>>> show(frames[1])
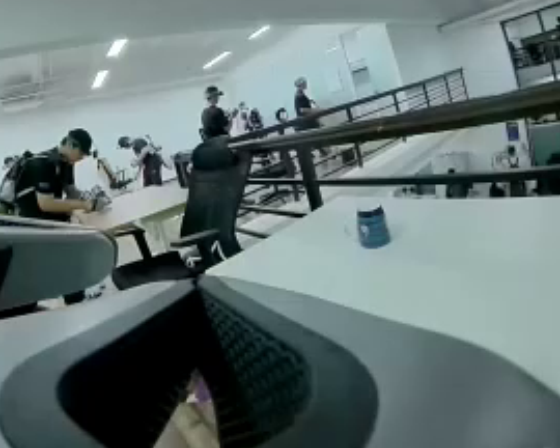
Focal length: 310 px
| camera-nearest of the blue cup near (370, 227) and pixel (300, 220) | The blue cup near (370, 227) |
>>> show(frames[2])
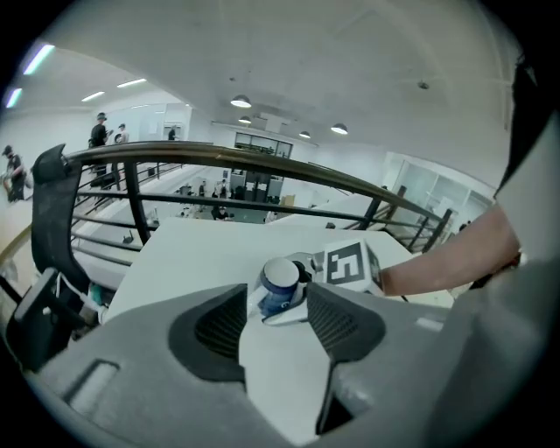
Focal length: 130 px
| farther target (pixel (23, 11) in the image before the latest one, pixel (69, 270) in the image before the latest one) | Pixel (23, 11) in the image before the latest one |
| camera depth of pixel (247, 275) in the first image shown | 0.84 m |
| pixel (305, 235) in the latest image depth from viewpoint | 0.55 m |
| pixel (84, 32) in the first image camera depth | 1.95 m |
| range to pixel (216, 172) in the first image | 1.82 m |
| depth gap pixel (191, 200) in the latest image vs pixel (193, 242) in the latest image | 0.20 m |
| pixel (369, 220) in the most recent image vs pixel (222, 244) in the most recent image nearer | Pixel (222, 244) in the most recent image |
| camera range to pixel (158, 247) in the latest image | 0.28 m |
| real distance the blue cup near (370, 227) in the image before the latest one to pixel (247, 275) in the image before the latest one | 0.33 m |
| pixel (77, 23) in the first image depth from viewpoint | 1.89 m |
